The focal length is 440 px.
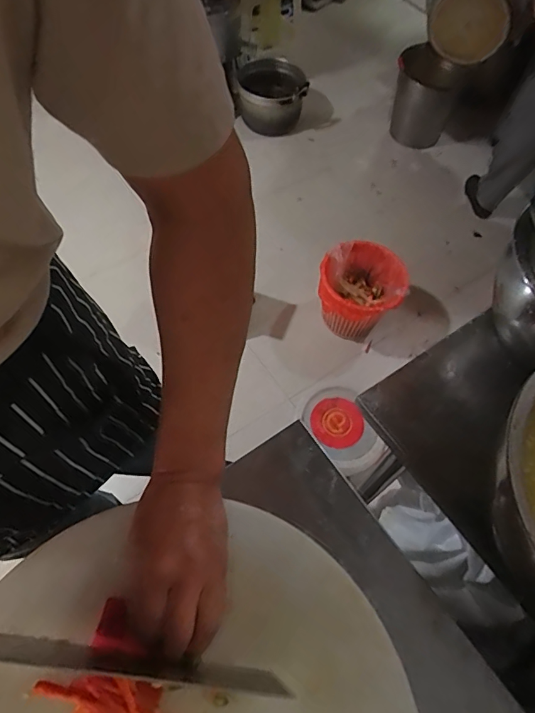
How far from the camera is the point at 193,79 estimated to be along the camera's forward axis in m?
0.24

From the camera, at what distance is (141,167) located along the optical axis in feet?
0.88

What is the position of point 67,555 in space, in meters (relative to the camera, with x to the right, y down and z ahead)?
(-0.173, 0.173, 0.382)

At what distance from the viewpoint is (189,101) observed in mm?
241

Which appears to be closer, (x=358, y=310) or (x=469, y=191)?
(x=358, y=310)

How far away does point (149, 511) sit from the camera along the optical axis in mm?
337

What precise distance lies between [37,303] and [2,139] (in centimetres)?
13.1

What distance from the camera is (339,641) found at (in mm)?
353

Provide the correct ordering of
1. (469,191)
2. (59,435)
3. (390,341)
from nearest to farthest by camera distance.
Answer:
(59,435) < (390,341) < (469,191)

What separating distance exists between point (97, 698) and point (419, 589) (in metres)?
0.27

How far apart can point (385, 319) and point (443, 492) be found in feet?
3.63

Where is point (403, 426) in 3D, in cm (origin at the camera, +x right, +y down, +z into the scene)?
(17.1, 8.8, 55.6)

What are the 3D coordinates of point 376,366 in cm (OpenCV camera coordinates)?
(37.5, 3.6, 152.1)

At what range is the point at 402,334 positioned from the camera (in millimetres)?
1542

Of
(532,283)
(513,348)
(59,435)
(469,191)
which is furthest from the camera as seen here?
(469,191)

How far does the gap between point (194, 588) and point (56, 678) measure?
0.13 metres

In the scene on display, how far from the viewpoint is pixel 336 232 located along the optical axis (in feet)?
5.42

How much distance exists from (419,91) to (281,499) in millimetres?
1626

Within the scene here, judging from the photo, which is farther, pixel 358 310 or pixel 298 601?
pixel 358 310

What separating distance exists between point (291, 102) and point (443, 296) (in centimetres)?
94.7

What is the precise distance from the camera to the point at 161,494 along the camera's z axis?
13.66 inches

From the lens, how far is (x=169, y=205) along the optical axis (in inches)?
12.18

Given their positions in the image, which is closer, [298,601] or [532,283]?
[298,601]
